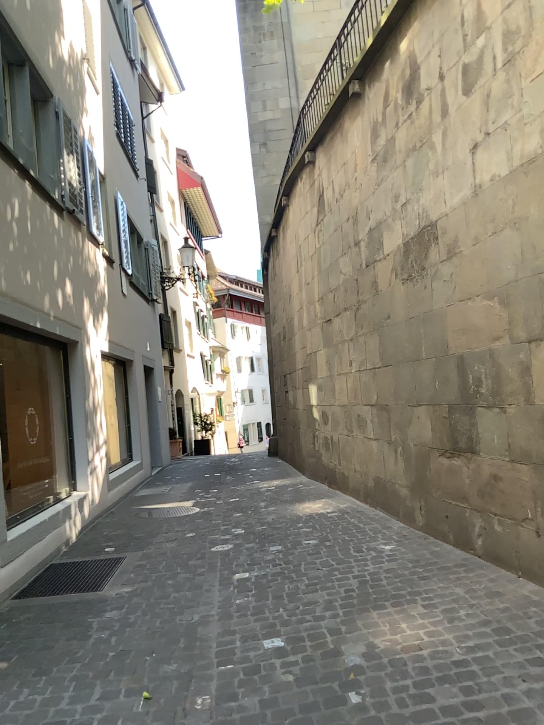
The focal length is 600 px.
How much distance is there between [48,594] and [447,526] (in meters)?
2.84

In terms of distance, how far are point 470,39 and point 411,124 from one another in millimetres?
940

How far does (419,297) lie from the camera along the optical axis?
4.75m

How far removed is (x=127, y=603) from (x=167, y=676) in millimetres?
1129

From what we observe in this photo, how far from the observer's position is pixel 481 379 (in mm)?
3877

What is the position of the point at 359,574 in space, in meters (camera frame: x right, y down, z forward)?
(0.56, 1.39, 3.90)

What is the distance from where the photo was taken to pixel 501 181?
3.54 meters

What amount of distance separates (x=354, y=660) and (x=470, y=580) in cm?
110

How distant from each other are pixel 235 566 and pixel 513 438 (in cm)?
217

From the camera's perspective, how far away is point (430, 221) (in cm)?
446

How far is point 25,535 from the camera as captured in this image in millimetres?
4691

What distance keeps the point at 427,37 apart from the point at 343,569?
3.83m

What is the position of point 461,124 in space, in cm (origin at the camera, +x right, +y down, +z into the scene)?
(123, -154, 394)

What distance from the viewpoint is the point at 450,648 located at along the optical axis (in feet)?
9.03

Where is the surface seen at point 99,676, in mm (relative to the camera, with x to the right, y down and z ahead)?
(-829, 1509, 2879)

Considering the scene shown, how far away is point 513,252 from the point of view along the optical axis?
3.47 m

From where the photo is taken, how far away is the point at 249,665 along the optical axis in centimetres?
286

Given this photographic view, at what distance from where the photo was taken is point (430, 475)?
4.63 m
